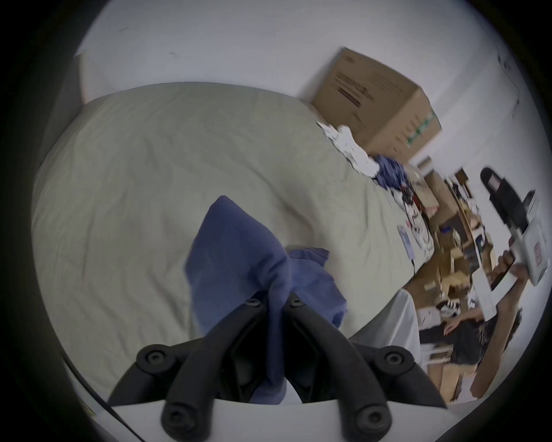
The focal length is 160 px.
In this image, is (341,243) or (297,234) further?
(341,243)

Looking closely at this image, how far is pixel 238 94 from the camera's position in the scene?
0.623 meters

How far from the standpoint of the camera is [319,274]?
0.956 ft

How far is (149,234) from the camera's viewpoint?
0.789 feet

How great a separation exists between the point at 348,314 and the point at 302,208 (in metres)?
0.276

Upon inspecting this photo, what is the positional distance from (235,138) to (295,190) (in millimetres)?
244

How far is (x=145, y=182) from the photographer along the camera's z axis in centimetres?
27.7

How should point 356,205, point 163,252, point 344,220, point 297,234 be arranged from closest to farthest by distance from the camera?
1. point 163,252
2. point 297,234
3. point 344,220
4. point 356,205

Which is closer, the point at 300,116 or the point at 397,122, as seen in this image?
the point at 397,122

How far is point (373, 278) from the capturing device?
0.380 m

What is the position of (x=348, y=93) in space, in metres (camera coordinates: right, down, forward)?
(0.395, -0.699, 0.654)

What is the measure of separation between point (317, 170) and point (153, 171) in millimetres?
470

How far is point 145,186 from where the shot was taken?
0.275 meters

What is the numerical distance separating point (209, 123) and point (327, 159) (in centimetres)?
43.6

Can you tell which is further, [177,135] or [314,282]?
[177,135]

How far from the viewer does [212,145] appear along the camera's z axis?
15.58 inches

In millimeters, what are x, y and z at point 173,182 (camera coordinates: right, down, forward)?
(-225, -86, 304)

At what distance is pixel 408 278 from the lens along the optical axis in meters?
0.447

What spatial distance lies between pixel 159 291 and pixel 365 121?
37.65 inches

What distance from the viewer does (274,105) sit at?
672mm

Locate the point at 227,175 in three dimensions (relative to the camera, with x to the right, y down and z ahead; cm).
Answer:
(-11.5, -10.8, 36.4)

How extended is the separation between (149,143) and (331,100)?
0.966m

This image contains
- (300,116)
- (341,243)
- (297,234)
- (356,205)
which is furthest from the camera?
(300,116)
